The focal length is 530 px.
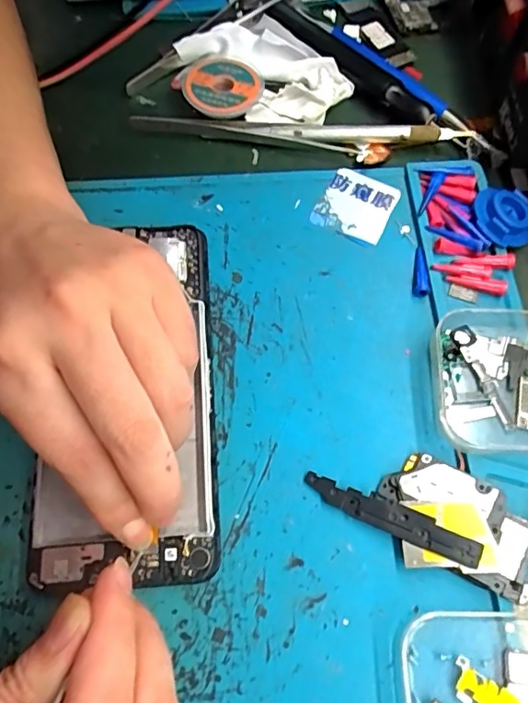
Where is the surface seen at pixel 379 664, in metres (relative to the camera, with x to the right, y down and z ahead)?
(0.043, 0.117, 0.199)

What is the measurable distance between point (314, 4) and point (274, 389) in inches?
10.19

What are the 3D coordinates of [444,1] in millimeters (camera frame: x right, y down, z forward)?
(115, -223, 341)

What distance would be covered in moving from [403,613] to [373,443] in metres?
0.066

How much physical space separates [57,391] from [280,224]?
0.150 m

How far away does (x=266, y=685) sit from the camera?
7.70 inches

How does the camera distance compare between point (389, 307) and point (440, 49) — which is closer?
point (389, 307)

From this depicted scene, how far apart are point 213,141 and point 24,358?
0.609 feet

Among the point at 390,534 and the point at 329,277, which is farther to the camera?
the point at 329,277

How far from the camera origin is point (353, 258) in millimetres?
269

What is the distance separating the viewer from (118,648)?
162mm

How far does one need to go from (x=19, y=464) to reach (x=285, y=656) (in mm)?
132

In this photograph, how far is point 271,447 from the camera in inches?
9.09

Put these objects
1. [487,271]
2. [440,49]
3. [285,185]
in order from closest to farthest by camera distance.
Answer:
1. [487,271]
2. [285,185]
3. [440,49]

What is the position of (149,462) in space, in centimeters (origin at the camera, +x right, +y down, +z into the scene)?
(-3.8, 3.7, 17.7)

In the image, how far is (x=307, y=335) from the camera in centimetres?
25.2

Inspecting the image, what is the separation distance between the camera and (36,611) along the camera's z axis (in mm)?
205

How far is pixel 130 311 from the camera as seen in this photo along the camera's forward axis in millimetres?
184

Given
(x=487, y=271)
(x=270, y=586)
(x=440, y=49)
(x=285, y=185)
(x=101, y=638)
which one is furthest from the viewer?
(x=440, y=49)

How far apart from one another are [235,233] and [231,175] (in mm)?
35

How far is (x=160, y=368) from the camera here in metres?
0.181

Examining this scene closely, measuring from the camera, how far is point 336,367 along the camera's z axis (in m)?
0.246

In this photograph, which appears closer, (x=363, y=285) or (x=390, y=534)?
(x=390, y=534)
